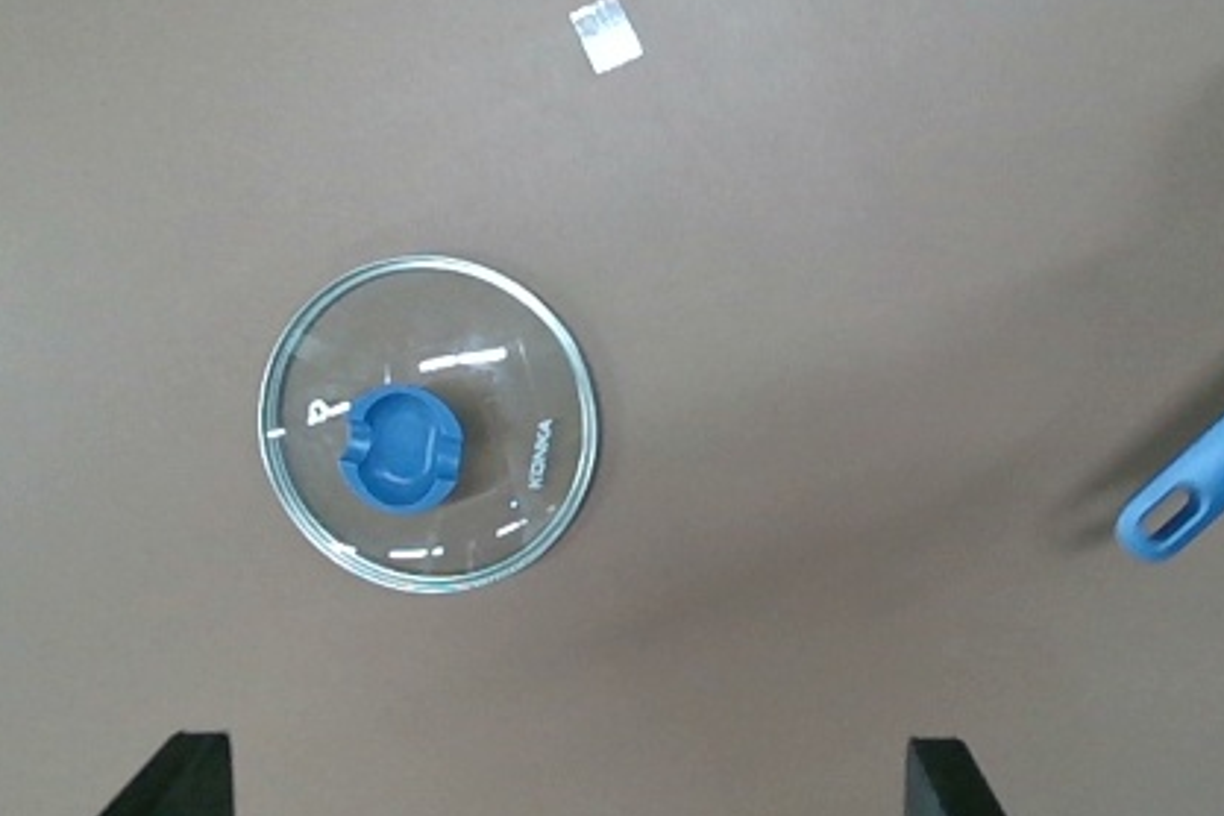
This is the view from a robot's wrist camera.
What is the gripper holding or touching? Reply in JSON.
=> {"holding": null, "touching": null}
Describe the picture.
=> A clear glass lid with a blue knob lies on a plain brownish-grey surface, with the end of a blue handle at the right, a small white label at the top and two dark gripper fingers at the bottom.
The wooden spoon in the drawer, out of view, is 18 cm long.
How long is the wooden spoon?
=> The wooden spoon is 18 cm long.
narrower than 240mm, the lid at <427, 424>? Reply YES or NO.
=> YES.
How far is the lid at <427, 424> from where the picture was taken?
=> 516mm.
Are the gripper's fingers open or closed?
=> Wide open
